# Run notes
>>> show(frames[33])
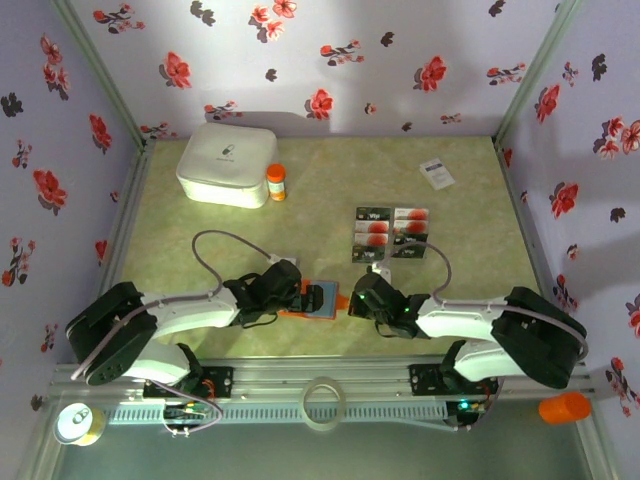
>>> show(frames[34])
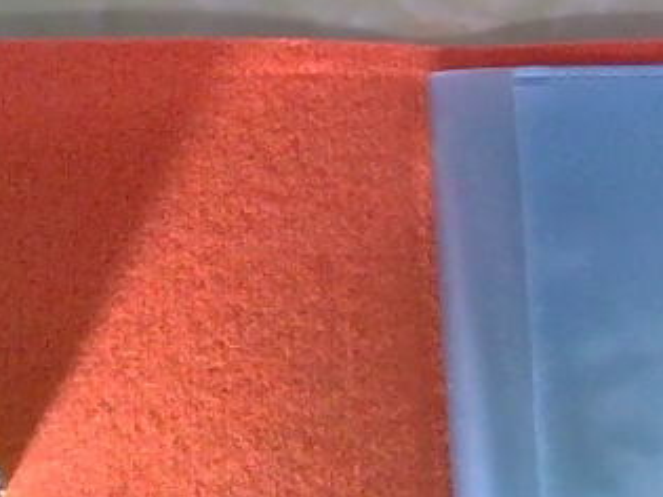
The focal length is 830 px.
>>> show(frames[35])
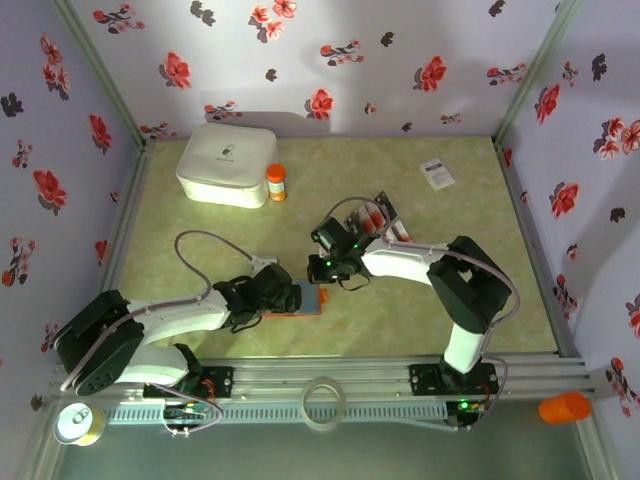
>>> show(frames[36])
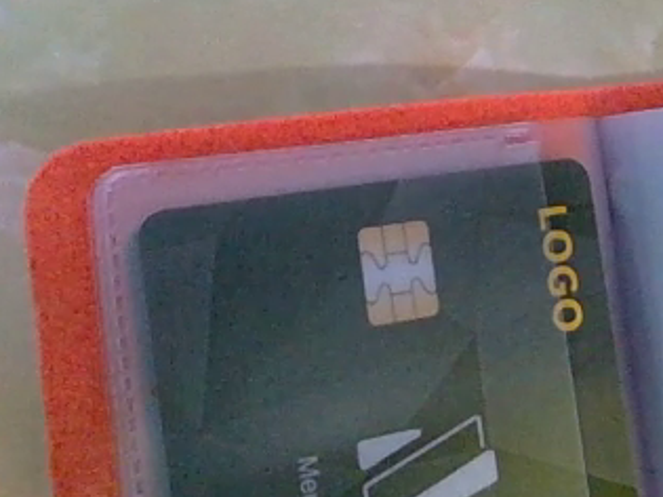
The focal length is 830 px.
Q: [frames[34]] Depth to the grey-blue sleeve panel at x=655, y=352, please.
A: 116 mm
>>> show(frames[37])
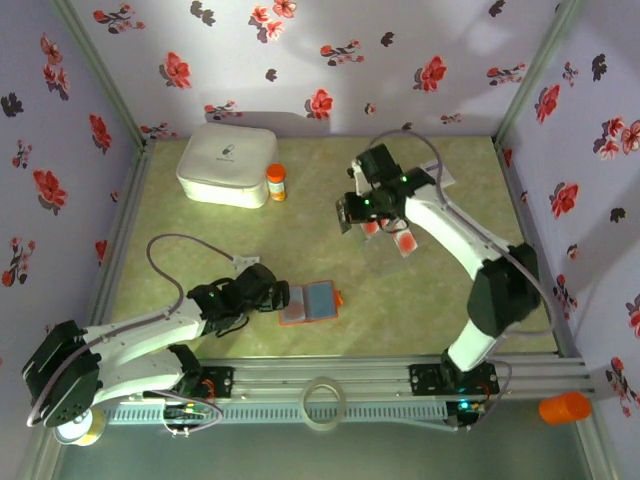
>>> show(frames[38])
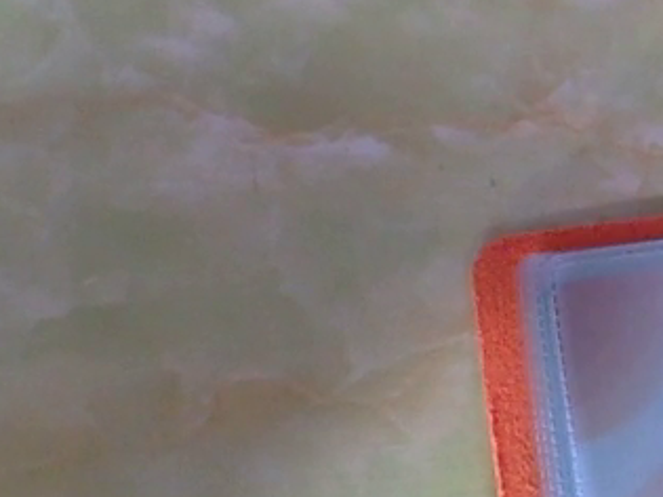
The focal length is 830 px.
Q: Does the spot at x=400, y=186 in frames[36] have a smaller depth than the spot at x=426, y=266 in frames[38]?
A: yes
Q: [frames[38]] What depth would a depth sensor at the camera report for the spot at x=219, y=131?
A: 145 mm
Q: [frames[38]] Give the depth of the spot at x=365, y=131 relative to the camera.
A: 149 mm
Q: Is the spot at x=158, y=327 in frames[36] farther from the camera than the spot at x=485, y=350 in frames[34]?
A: no
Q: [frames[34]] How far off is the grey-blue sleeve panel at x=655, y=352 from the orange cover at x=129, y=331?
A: 71 mm
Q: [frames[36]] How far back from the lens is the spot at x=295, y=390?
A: 95 mm
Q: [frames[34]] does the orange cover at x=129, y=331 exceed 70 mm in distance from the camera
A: yes
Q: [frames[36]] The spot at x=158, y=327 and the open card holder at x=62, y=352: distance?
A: 11 mm
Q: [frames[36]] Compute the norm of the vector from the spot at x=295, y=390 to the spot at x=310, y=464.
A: 8 mm
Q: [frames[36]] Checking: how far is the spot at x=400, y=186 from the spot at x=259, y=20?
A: 32 mm
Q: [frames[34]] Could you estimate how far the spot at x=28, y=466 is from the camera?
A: 104 mm
